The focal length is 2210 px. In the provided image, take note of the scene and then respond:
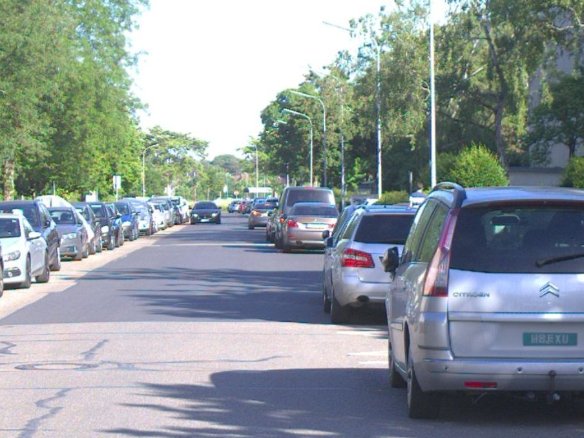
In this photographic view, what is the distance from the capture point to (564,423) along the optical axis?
15.4 meters

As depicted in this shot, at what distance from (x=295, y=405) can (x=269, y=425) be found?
1493 millimetres

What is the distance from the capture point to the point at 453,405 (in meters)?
15.3

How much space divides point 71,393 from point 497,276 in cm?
412

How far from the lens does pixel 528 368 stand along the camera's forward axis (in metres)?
14.7

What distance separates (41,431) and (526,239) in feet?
11.3

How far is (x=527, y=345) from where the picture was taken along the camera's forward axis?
14.8m

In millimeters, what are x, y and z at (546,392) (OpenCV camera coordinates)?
(1680, 1139, 14742)

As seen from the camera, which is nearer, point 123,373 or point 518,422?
point 518,422

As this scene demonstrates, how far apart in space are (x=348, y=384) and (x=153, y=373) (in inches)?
76.6

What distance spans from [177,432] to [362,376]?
16.4 ft

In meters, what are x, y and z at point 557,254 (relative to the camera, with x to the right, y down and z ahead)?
(1.76, 0.24, 14.77)

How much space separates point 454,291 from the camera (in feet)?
49.1

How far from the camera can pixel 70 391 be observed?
57.7 ft

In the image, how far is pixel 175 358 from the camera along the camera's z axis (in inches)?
837

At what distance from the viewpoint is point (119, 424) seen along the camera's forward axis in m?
14.9

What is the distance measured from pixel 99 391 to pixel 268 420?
262 cm

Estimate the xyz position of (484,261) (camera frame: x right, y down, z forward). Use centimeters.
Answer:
(128, 29, 1485)

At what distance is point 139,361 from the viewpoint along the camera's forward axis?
817 inches
